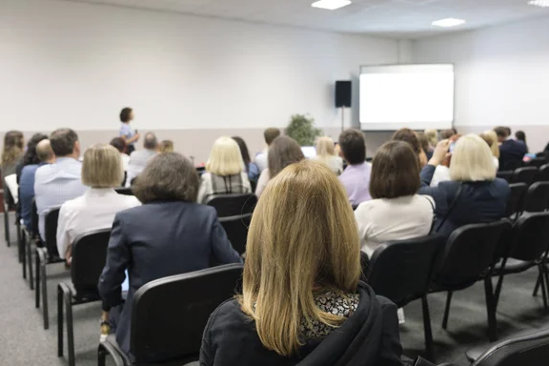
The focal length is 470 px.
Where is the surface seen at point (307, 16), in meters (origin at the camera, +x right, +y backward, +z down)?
(0.68, -9.76, -3.42)

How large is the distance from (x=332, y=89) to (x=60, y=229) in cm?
972

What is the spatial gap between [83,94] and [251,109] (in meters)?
3.53

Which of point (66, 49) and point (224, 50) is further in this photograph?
point (224, 50)

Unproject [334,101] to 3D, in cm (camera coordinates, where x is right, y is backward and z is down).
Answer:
(149, -1186, -203)

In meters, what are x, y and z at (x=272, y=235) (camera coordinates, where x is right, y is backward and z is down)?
(-0.01, -1.01, 0.11)

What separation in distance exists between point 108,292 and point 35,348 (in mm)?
1286

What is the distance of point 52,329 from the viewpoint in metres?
3.22

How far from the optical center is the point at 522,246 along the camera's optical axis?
305 cm

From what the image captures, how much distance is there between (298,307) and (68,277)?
3.90 meters

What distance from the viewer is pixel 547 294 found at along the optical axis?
12.2 ft

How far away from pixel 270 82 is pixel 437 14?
3.75 metres

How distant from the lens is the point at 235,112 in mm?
10253

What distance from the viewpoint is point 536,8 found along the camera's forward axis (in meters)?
9.23

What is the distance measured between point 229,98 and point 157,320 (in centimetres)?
871

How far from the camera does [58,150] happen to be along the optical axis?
3.59 metres

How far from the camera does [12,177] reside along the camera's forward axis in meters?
5.11

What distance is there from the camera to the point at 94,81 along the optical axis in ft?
28.0

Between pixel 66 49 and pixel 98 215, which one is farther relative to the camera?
pixel 66 49

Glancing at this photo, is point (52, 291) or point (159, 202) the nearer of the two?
point (159, 202)

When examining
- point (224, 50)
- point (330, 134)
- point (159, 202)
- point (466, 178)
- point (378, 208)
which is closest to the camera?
point (159, 202)

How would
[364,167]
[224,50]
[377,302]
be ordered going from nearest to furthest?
[377,302], [364,167], [224,50]

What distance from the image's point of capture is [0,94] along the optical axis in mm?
7746
